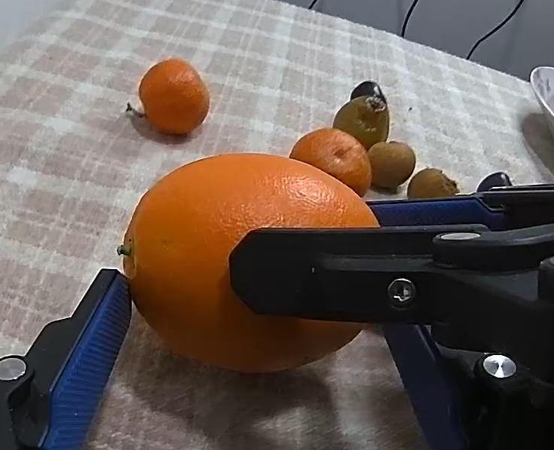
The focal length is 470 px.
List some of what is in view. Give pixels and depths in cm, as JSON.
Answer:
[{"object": "large orange", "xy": [196, 257], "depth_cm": 10.7}]

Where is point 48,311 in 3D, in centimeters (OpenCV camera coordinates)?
(-7.8, 3.2, 14.5)

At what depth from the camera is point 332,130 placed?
210 mm

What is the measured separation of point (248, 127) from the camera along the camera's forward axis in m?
0.245

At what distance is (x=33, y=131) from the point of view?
0.650ft

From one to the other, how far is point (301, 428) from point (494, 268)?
3.93 inches

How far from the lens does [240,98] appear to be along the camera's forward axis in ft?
0.861

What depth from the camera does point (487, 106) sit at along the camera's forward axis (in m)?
0.343

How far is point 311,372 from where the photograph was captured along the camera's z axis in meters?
0.158

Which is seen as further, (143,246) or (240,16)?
(240,16)

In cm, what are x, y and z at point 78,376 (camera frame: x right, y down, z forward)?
(-3.8, 3.1, 8.2)

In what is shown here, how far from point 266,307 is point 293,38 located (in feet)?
0.928

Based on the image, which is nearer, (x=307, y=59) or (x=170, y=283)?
(x=170, y=283)

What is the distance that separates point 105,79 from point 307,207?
0.592 feet

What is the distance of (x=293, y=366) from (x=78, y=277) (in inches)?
3.39

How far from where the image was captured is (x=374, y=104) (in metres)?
0.245

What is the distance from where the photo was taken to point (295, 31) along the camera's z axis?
34.0 centimetres

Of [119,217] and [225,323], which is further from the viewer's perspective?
[119,217]
